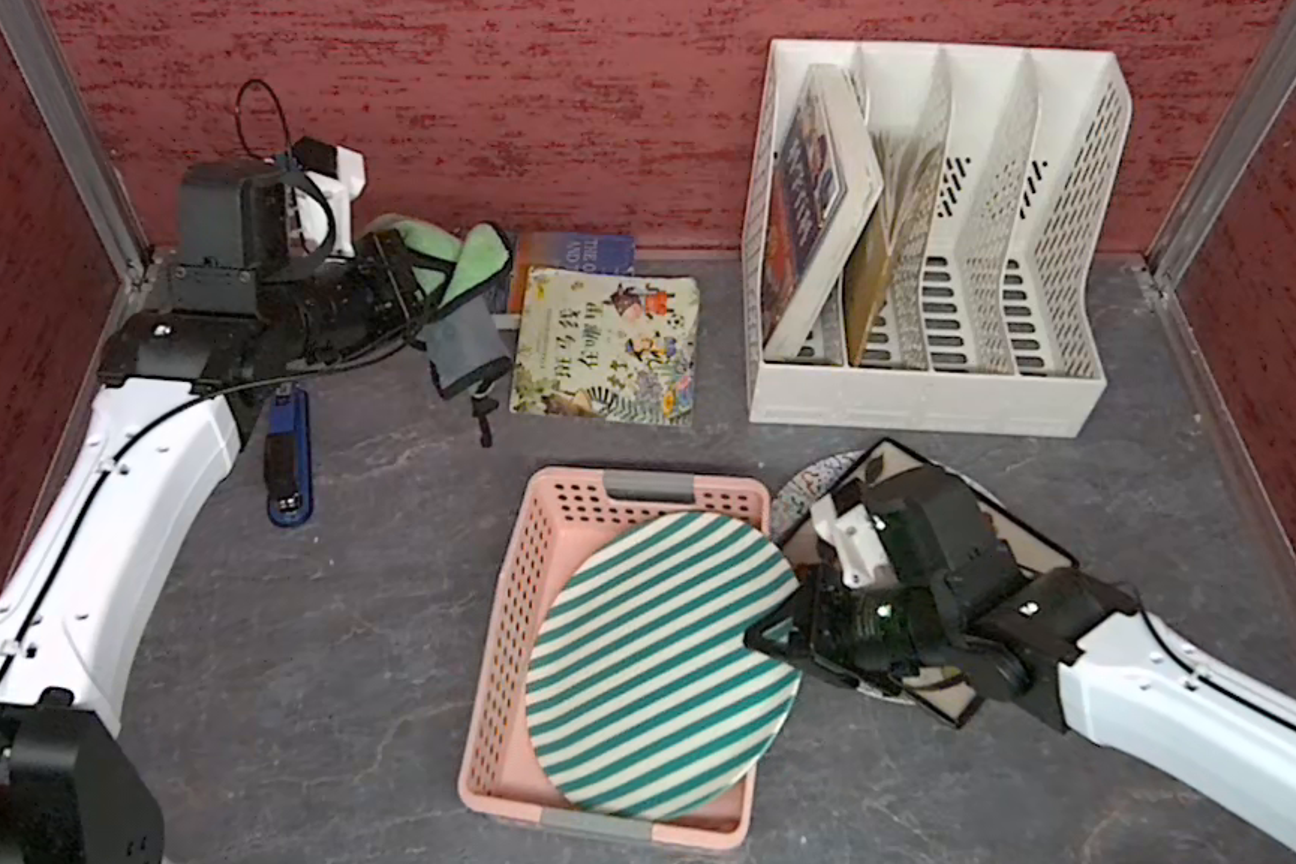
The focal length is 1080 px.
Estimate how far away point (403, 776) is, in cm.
86.7
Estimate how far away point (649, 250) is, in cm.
126.7
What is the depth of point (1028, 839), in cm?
84.3
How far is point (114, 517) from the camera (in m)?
0.498
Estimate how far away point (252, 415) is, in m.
0.600
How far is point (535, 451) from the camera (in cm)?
106.2
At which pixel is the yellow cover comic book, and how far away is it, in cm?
(892, 244), 92.1 cm
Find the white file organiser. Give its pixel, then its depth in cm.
(931, 237), 104.7 cm
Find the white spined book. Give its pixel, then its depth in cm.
(830, 187), 95.1 cm
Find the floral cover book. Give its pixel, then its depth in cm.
(592, 345), 113.0 cm
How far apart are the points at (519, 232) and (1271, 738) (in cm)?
90.2
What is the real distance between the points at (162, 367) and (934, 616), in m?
0.463
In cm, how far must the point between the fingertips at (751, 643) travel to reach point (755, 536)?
8.8
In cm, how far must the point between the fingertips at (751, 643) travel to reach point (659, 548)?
13.1
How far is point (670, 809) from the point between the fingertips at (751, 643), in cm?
13.4
